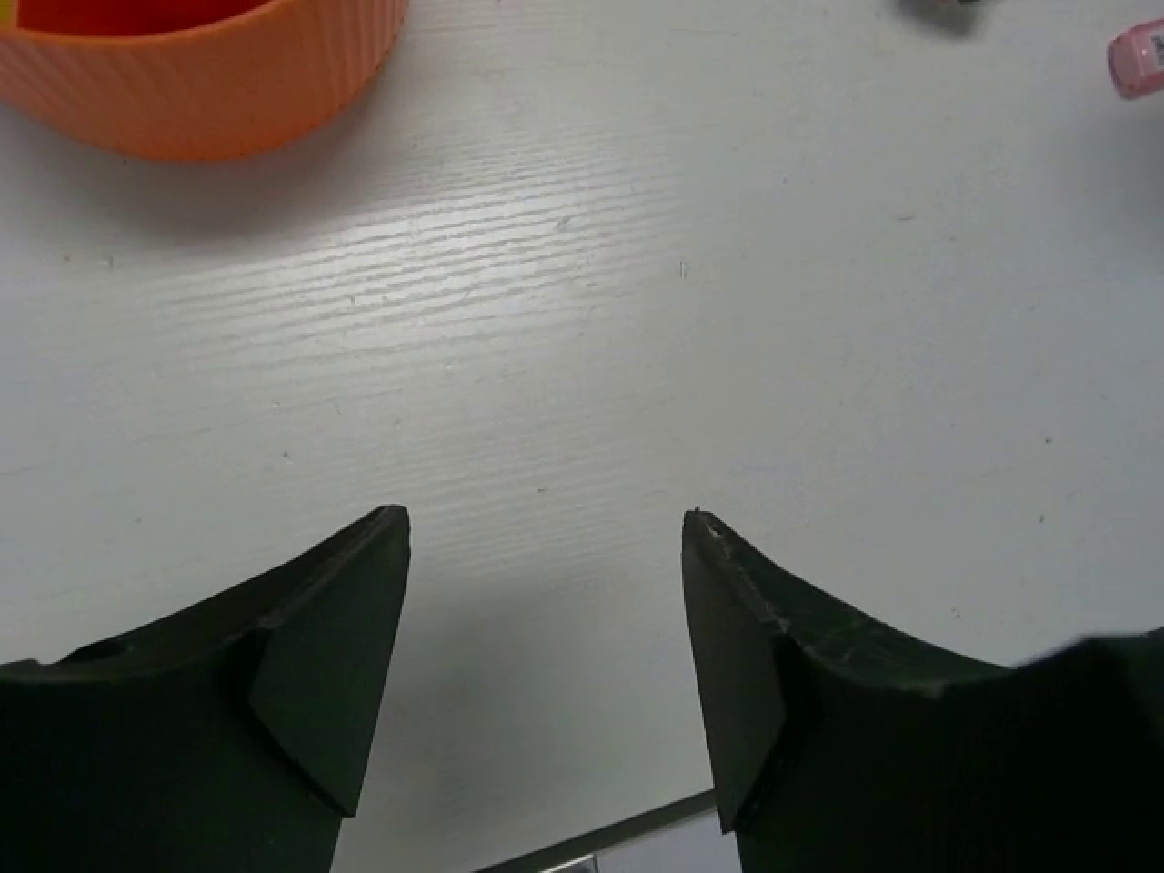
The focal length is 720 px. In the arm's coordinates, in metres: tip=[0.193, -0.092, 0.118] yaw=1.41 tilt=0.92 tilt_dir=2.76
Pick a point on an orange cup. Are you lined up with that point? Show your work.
Orange cup: at (237, 86)
Where the gripper would land if it went straight down: (472, 491)
Error right in the image ≈ -0.068 m
Error up in the image ≈ 0.105 m
Image right, in the arm's axes = (cos(yaw), sin(yaw)) = (cos(1.41), sin(1.41)) = (0.160, 0.987)
Image up, in the arm's axes = (-sin(yaw), cos(yaw)) = (-0.987, 0.160)
Move = error right × image right + error up × image up = -0.068 × (0.160, 0.987) + 0.105 × (-0.987, 0.160) = (-0.115, -0.050) m
Goal = tip + move = (0.193, -0.092) + (-0.115, -0.050) = (0.078, -0.142) m
Length of the move = √((-0.115)² + (-0.050)²) = 0.125 m
Lined up (within 0.02 m)? 0.125 ≥ 0.02, so no
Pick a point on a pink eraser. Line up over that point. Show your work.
Pink eraser: at (1130, 50)
Where the gripper would land if it went straight down: (472, 491)
Error right in the image ≈ 0.287 m
Error up in the image ≈ 0.191 m
Image right, in the arm's axes = (cos(yaw), sin(yaw)) = (cos(1.41), sin(1.41)) = (0.160, 0.987)
Image up, in the arm's axes = (-sin(yaw), cos(yaw)) = (-0.987, 0.160)
Move = error right × image right + error up × image up = 0.287 × (0.160, 0.987) + 0.191 × (-0.987, 0.160) = (-0.143, 0.314) m
Goal = tip + move = (0.193, -0.092) + (-0.143, 0.314) = (0.050, 0.222) m
Length of the move = √((-0.143)² + 0.314²) = 0.345 m
Already lined up (within 0.02 m)? 0.345 ≥ 0.02, so no
